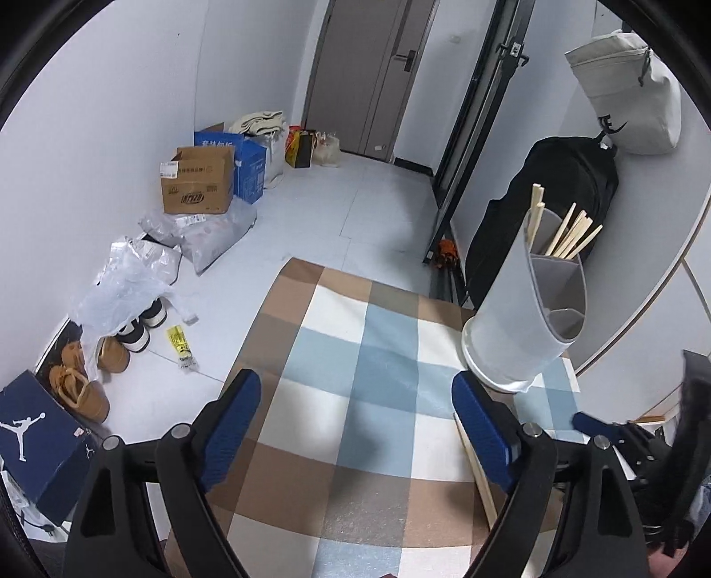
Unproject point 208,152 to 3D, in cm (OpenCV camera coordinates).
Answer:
(-54.6, -56.4, 80.5)

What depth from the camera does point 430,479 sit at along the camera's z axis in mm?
189

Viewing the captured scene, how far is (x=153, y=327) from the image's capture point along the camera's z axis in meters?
0.65

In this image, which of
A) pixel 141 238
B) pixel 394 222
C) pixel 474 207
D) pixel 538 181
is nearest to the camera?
pixel 538 181

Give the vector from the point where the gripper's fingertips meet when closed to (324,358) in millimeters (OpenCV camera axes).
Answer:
(-28, 17, 122)

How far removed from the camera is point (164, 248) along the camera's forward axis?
30.30 inches

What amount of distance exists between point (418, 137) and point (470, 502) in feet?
8.06

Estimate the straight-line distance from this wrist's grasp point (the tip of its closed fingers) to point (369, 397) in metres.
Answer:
0.12

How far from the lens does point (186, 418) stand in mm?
521

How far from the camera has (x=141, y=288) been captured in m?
0.56

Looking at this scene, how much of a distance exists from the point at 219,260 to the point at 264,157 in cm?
57.6

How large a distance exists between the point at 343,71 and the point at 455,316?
7.691 feet

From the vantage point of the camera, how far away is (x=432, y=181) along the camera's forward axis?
2060 millimetres

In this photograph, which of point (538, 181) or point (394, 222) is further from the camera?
point (394, 222)

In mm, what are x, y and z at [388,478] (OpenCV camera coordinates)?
(27, 139, 185)

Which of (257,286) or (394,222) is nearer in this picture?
(257,286)

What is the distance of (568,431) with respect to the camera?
0.24 m

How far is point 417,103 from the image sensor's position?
1.77 m

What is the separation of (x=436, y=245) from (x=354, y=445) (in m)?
1.01

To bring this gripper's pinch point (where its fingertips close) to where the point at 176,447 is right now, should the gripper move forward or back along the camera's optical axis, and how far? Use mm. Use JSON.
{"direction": "back", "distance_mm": 73}

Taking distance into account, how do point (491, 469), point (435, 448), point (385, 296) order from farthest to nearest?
point (385, 296) → point (435, 448) → point (491, 469)

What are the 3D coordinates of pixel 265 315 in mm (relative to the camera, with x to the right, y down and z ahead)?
(-91, 12, 269)

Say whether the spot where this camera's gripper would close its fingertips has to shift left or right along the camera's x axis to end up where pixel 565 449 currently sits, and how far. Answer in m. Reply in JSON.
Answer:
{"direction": "right", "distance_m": 0.069}

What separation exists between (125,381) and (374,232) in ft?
3.79

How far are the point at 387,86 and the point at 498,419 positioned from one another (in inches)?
96.42

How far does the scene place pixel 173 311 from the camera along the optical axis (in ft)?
2.31
